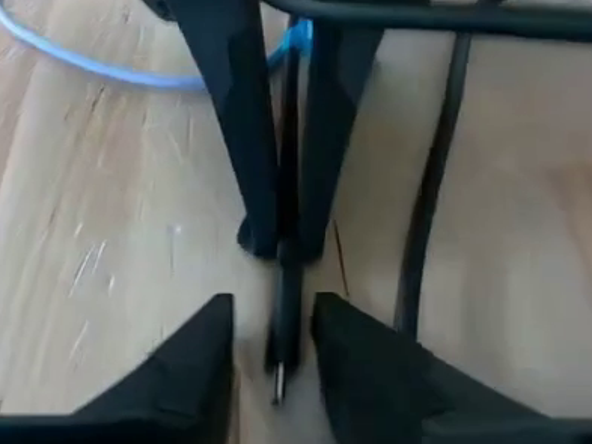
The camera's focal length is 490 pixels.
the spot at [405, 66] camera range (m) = 0.154
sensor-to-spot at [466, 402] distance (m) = 0.064
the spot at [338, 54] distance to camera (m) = 0.092
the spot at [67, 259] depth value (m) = 0.124
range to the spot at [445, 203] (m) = 0.130
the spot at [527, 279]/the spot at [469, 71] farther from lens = spot at [469, 71]
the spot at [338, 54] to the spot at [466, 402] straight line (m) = 0.062
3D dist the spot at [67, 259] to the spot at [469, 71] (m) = 0.127
